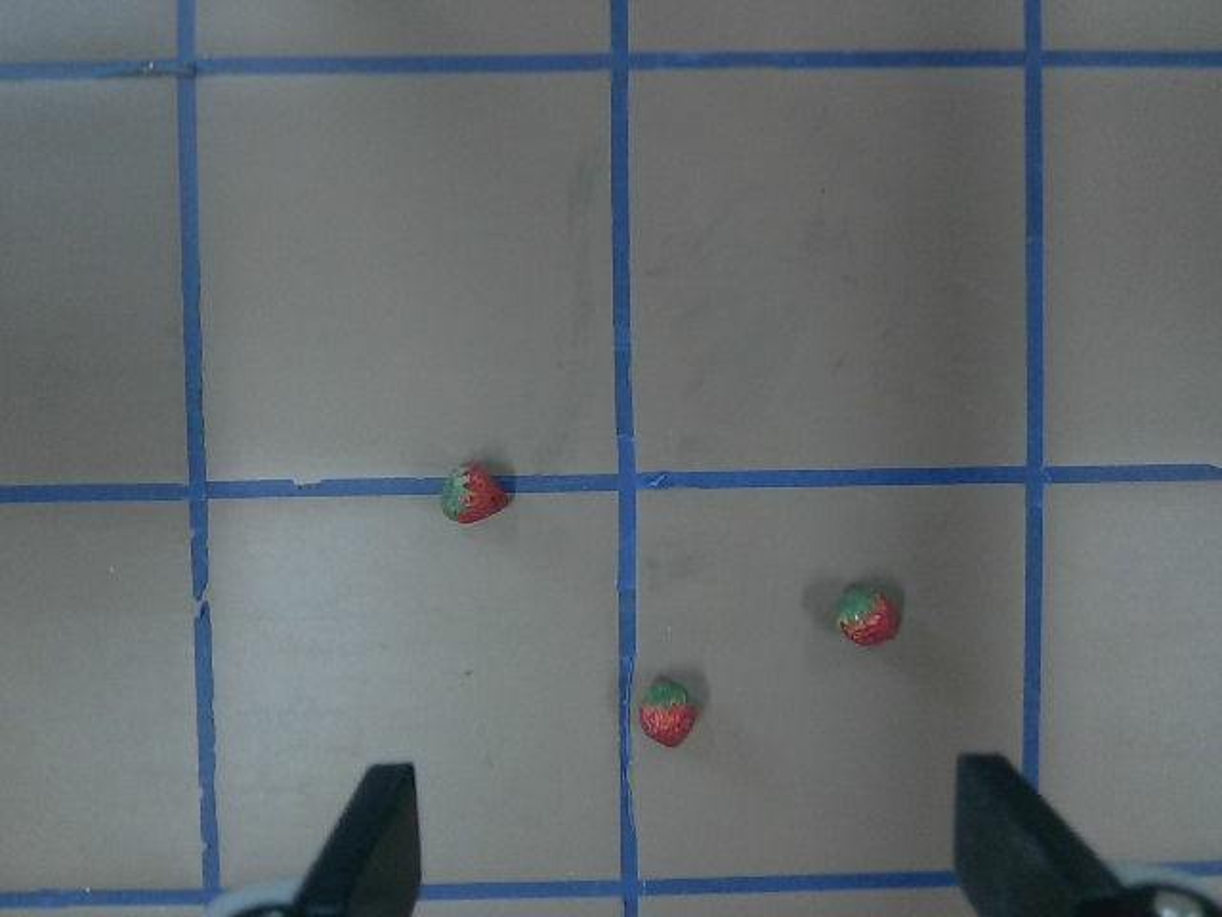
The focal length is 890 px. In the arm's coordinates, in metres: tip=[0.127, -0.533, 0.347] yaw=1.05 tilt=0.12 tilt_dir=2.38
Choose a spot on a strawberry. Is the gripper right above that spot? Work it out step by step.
Strawberry: pixel (472, 497)
Spot straight below the gripper: (625, 568)
Offset right in the image ≈ -0.083 m
Offset up in the image ≈ 0.044 m
Image right, in the arm's axes = (cos(yaw), sin(yaw)) = (cos(1.05), sin(1.05)) = (0.498, 0.867)
Image up, in the arm's axes = (-sin(yaw), cos(yaw)) = (-0.867, 0.498)
Move = offset right × image right + offset up × image up = -0.083 × (0.498, 0.867) + 0.044 × (-0.867, 0.498) = (-0.079, -0.050) m
Target = tip + move = (0.127, -0.533) + (-0.079, -0.050) = (0.048, -0.583) m
Distance to move = √((-0.079)² + (-0.050)²) = 0.093 m
Lined up (within 0.02 m)? 0.093 ≥ 0.02, so no
